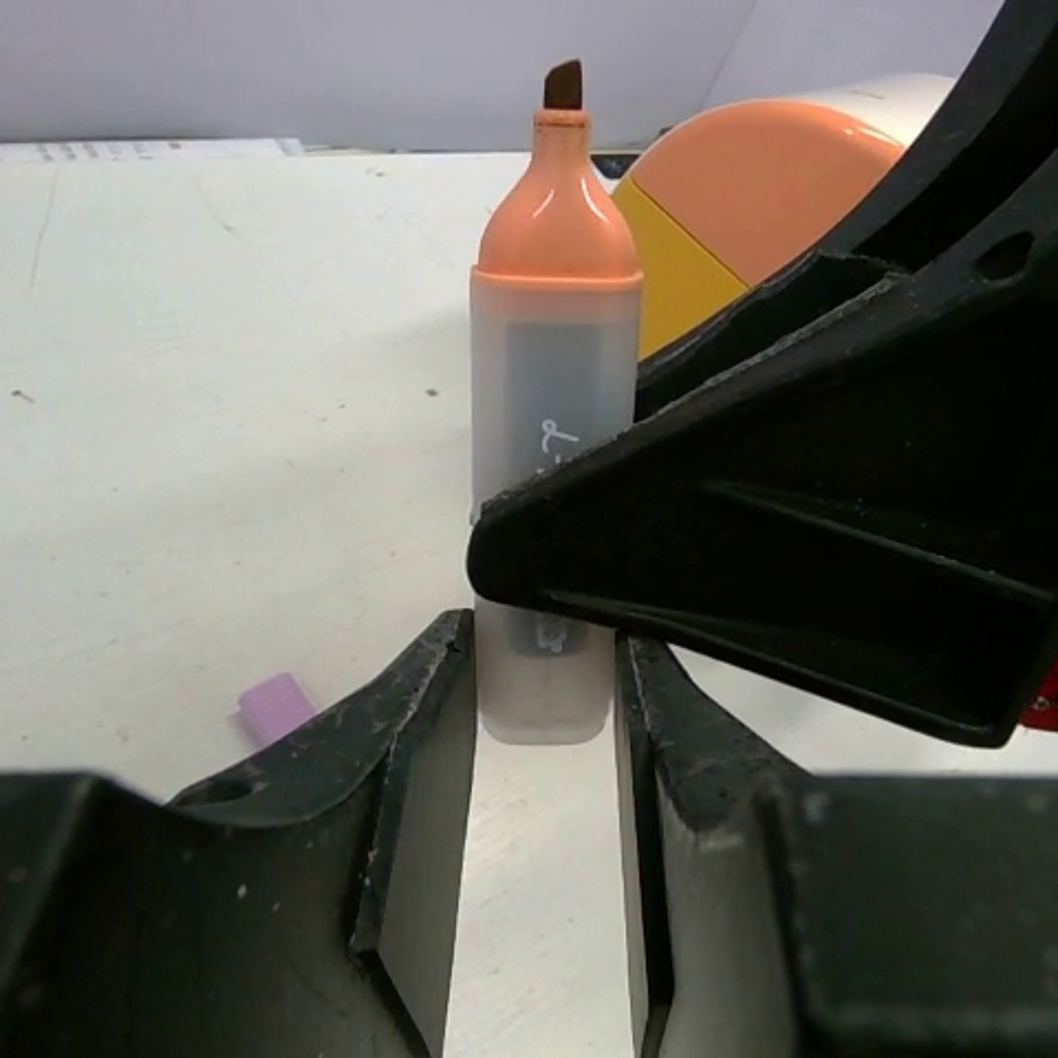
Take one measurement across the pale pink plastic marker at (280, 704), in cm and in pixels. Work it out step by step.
Actual size ≈ 2.6 cm
Edges: (245, 725), (302, 692)
Size in the image = √((302 - 245)² + (725 - 692)²) = 66 px
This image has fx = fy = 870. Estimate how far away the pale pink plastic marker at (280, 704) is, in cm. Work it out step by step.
Depth = focal length × actual size / size in the image = 870 × 2.6 / 66 = 34.3 cm
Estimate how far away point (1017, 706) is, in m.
0.118
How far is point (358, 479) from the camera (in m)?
0.453
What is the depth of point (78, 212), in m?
0.481
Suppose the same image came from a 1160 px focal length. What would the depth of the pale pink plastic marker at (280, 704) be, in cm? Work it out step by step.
Depth = focal length × actual size / size in the image = 1160 × 2.6 / 66 = 45.7 cm
